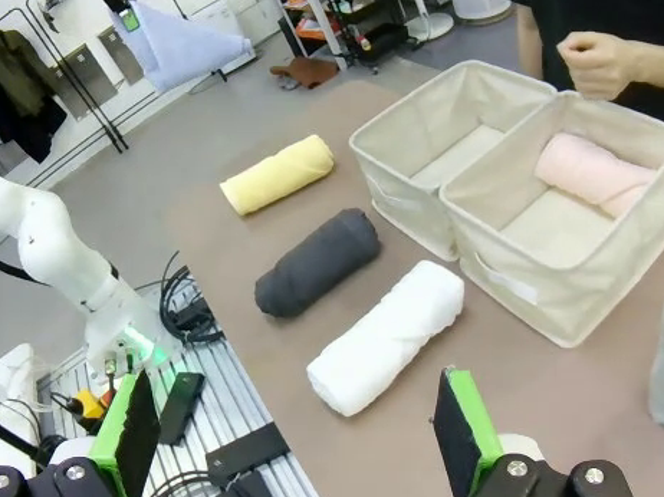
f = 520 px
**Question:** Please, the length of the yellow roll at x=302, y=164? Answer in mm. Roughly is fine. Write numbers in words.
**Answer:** Two hundred eleven millimetres

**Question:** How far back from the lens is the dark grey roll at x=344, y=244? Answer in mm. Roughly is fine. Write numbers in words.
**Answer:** Seven hundred sixty-four millimetres

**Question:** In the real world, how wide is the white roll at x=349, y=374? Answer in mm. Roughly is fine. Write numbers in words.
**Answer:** Seventy-six millimetres

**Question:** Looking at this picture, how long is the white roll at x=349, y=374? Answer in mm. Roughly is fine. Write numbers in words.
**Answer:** Two hundred nineteen millimetres

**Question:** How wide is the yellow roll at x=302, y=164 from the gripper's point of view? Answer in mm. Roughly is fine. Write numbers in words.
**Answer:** Eighty-two millimetres

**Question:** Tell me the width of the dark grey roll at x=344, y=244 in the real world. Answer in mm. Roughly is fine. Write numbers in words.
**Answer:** Eighty-one millimetres

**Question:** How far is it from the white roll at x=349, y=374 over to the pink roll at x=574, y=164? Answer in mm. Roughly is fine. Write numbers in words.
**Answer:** Four hundred twenty-seven millimetres

